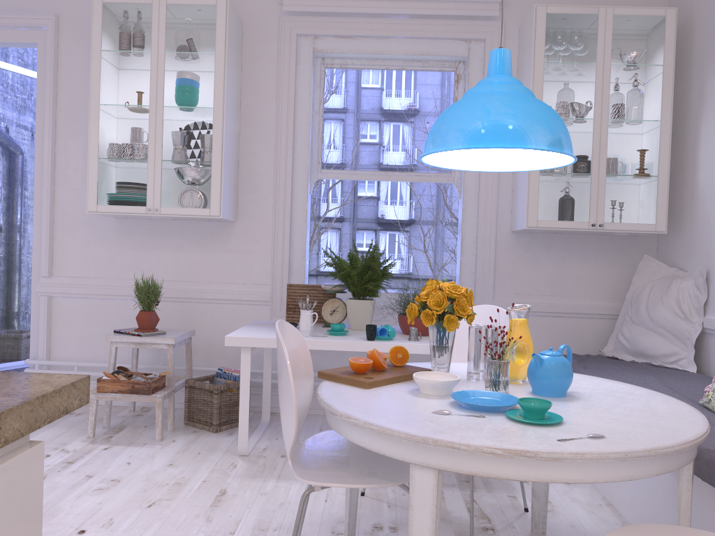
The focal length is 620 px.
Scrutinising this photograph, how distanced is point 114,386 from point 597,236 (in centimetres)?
305

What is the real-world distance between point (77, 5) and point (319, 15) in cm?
160

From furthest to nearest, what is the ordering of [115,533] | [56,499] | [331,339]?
[331,339] → [56,499] → [115,533]

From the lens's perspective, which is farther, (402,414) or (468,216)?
(468,216)

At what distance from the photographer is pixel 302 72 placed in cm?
409

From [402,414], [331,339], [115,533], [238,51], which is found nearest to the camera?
[402,414]

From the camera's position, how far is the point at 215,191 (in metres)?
3.69

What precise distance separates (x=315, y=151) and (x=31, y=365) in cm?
241

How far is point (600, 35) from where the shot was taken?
3594 millimetres

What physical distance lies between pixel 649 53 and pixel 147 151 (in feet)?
9.84

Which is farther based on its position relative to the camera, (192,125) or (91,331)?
(91,331)

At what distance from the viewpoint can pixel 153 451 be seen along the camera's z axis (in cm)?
318

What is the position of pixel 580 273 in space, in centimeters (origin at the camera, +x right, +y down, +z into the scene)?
(145, 4, 402)

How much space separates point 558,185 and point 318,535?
2.38 m

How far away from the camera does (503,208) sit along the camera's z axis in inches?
158

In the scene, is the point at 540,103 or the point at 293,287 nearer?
the point at 540,103

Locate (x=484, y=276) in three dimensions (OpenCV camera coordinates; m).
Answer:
(0.83, 0.06, 4.03)

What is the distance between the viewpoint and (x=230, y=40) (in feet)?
12.3

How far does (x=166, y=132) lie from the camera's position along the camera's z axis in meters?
3.69

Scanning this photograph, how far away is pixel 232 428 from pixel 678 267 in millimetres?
2821

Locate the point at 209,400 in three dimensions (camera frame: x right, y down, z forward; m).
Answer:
(-0.86, 0.76, 3.58)

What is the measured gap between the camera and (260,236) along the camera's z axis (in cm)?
408

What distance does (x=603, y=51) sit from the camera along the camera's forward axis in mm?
3597
